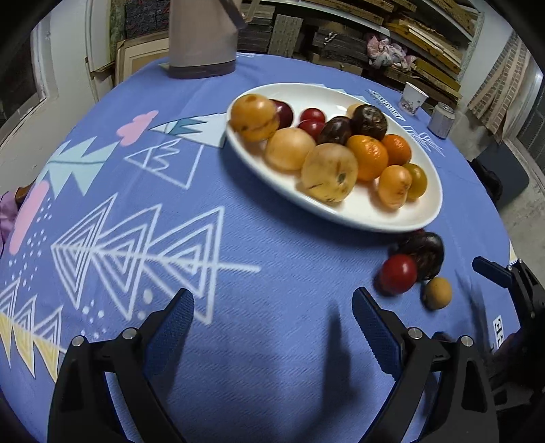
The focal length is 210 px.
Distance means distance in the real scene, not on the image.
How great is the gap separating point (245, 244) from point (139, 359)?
10.4cm

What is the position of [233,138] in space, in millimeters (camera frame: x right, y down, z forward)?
(-32, -75, 155)

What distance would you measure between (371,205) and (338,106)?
190mm

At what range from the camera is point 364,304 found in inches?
3.87

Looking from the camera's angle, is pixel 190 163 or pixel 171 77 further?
pixel 171 77

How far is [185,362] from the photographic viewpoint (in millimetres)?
99

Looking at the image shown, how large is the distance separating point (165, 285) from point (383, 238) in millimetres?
178

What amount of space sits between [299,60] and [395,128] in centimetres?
45.9

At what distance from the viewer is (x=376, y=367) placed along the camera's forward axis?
0.364ft

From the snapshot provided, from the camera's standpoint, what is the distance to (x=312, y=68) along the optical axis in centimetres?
45.1

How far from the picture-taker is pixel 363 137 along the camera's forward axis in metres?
0.170

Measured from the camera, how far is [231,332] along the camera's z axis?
0.114 metres

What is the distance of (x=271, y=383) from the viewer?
0.100m

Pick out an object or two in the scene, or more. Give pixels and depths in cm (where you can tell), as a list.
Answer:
- white oval plate (382, 218)
- paper cup (413, 99): 37.8 cm
- dark passion fruit (424, 254): 13.2 cm
- red tomato (399, 273): 12.5 cm
- small tan round fruit (438, 292): 12.9 cm
- small can (443, 119)

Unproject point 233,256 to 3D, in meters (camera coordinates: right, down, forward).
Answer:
(-0.027, 0.016, 0.141)

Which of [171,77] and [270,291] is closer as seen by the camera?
[270,291]

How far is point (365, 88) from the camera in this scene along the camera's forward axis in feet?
1.466

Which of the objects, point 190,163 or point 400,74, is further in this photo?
point 400,74
